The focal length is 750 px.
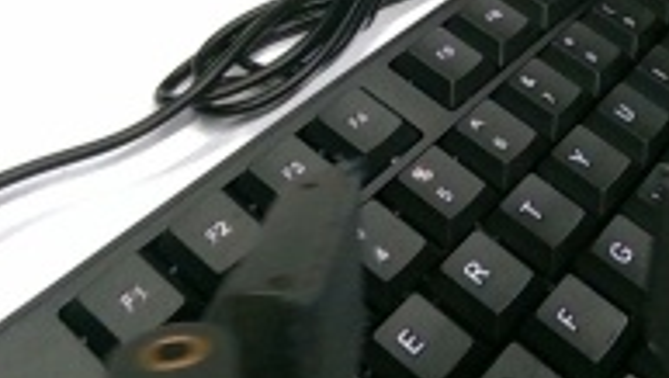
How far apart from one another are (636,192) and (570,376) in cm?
4.7

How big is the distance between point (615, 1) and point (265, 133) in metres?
0.097

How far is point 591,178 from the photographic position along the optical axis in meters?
0.151

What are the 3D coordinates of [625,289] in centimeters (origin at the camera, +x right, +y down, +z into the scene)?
(5.6, 1.9, 13.7)

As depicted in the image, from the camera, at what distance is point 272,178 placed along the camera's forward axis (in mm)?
148

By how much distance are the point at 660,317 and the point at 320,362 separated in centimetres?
4.6

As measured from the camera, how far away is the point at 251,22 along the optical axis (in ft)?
0.659

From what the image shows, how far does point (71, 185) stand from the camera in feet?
0.568

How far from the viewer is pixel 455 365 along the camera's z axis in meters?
0.128

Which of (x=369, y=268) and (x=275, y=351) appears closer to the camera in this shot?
(x=275, y=351)

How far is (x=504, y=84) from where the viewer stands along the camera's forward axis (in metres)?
0.167

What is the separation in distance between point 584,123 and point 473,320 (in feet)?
0.183

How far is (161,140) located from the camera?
0.181m

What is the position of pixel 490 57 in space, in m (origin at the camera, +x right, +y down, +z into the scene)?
(0.037, -0.031, 0.175)

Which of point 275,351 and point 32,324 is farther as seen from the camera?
point 32,324

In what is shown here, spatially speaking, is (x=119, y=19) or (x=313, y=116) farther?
(x=119, y=19)

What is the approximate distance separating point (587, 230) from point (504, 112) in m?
0.032

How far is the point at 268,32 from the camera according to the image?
199 mm

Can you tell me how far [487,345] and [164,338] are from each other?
7.6 cm

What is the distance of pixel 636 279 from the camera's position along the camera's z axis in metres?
0.138

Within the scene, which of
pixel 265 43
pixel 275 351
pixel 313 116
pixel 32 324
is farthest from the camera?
pixel 265 43

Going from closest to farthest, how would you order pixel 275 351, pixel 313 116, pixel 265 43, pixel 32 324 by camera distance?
pixel 275 351
pixel 32 324
pixel 313 116
pixel 265 43

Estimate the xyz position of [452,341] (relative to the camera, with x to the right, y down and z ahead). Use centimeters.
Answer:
(2.1, 2.7, 13.1)
